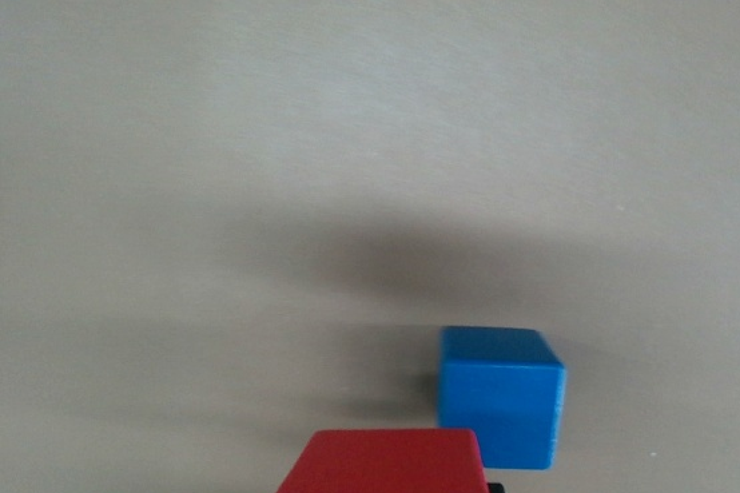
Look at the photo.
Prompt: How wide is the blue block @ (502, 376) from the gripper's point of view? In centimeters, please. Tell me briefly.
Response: 5.1 cm wide.

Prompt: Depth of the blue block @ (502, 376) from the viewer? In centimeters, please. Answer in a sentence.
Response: The blue block @ (502, 376) sits about 21.3 cm away.

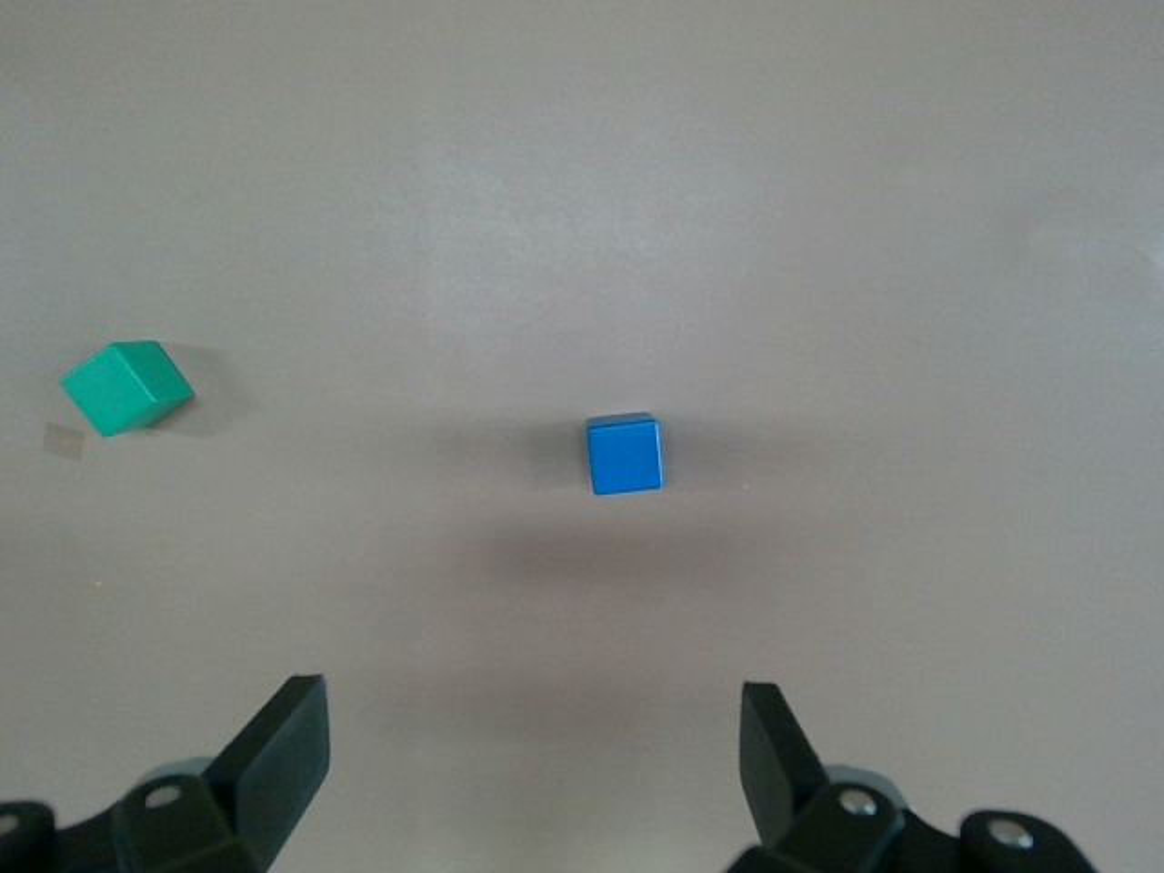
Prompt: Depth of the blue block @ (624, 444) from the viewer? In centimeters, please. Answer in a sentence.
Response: The blue block @ (624, 444) sits about 49.6 cm away.

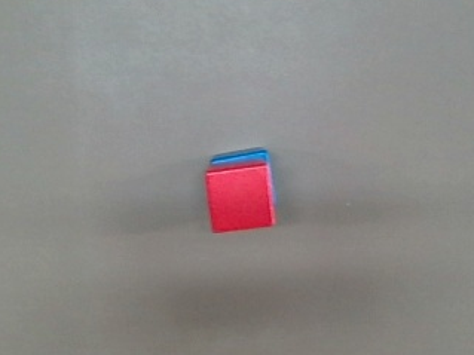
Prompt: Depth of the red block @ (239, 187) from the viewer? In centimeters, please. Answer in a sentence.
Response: The red block @ (239, 187) sits about 44.5 cm away.

